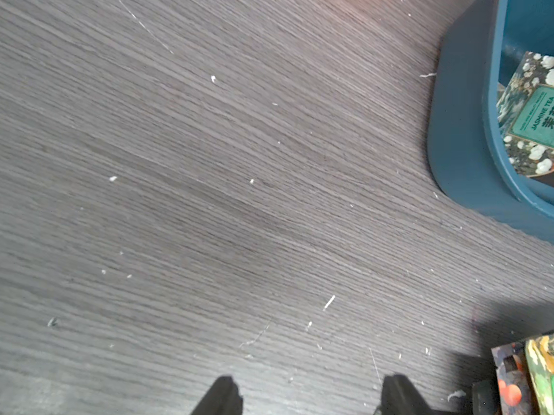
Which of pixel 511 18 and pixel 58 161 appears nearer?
pixel 58 161

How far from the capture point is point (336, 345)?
187 mm

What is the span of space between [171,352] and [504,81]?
0.980 ft

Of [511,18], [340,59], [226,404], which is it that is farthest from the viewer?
[511,18]

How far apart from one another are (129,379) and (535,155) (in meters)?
0.270

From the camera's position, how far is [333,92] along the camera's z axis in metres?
0.207

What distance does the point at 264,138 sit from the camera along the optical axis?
0.191 metres

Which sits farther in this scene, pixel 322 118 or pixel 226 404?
pixel 322 118

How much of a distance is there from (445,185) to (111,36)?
211 mm

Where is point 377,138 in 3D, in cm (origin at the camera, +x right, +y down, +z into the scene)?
(6.8, -4.3, 21.3)

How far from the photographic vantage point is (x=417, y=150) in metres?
0.221

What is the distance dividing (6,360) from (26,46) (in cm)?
13.2

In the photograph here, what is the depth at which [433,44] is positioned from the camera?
237 millimetres

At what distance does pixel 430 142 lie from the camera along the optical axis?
212 millimetres

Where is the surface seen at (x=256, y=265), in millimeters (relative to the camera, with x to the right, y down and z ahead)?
(-11, 30, 180)

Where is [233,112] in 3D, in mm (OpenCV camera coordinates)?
(-24, -50, 187)

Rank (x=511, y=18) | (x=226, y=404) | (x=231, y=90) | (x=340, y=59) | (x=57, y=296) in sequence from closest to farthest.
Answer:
1. (x=226, y=404)
2. (x=57, y=296)
3. (x=231, y=90)
4. (x=340, y=59)
5. (x=511, y=18)

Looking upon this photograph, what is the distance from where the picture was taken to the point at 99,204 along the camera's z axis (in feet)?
0.530

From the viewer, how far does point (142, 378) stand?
15.7cm

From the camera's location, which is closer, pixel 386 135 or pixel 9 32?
pixel 9 32

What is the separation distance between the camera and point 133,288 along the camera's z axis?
0.528 ft

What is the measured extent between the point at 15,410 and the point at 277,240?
0.437 ft
